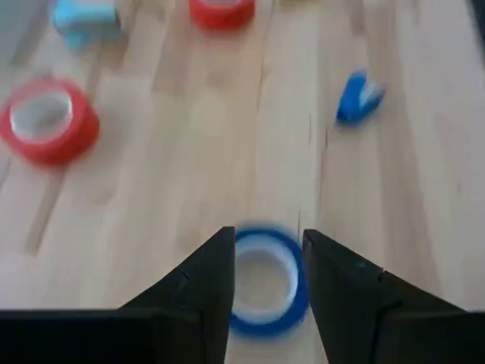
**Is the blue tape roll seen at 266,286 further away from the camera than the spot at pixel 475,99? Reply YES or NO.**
NO

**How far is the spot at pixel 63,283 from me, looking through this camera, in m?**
0.200

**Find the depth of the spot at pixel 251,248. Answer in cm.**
18.6

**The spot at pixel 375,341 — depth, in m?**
0.060

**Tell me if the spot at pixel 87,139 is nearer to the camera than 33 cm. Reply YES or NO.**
YES

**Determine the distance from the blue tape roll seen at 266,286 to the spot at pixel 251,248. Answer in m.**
0.028

